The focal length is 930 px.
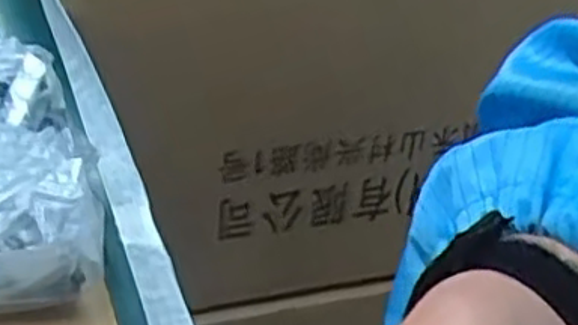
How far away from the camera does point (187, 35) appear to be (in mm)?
497

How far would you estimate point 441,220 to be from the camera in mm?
277

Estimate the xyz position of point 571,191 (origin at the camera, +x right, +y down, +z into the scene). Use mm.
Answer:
(76, 8, 259)

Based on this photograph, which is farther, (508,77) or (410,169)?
(410,169)

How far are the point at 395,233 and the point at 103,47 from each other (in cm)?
21.6

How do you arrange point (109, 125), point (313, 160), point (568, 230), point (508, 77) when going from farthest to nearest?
point (313, 160), point (109, 125), point (508, 77), point (568, 230)

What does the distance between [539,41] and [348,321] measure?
298mm

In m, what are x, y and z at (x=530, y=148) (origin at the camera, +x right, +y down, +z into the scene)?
(0.069, -0.004, 0.271)

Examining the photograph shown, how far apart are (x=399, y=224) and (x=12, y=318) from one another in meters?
0.328

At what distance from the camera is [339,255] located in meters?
0.577

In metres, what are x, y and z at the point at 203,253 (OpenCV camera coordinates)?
(-0.050, 0.053, 0.541)

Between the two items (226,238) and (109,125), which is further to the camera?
(226,238)

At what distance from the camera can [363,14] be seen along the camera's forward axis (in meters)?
0.522

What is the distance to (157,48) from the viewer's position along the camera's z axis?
1.631 feet

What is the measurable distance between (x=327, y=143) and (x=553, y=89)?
20.8 cm

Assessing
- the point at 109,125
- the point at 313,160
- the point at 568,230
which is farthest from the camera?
the point at 313,160

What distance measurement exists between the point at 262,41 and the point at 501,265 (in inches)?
12.33

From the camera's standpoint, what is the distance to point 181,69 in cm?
51.4

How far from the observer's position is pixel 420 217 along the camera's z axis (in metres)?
0.280

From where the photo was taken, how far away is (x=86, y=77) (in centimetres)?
40.6

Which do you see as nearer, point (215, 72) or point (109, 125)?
point (109, 125)

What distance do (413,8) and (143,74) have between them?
0.509 ft

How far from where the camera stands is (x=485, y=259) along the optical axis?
229 millimetres
